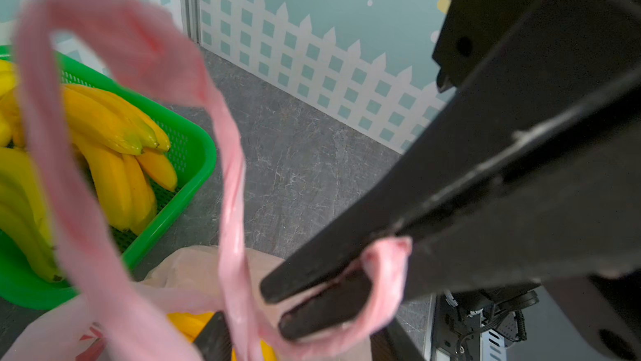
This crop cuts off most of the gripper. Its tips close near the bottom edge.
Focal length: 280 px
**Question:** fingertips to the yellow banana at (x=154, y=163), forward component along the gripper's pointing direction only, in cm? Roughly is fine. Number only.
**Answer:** 30

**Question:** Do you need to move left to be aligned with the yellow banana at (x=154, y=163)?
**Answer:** Yes.

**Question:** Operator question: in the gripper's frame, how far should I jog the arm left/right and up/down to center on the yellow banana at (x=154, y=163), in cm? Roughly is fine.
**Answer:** left: 21 and down: 6

